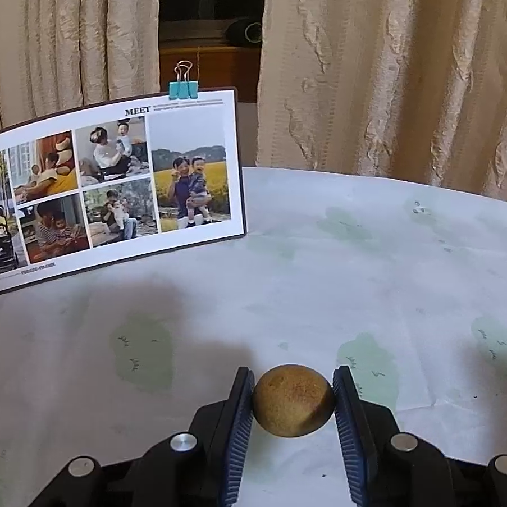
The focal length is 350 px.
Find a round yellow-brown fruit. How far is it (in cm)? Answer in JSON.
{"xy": [292, 398], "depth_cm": 10.7}
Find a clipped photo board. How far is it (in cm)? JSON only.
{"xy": [120, 180], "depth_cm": 25.9}
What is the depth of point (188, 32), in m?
0.556
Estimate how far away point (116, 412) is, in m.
0.181
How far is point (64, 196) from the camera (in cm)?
23.9
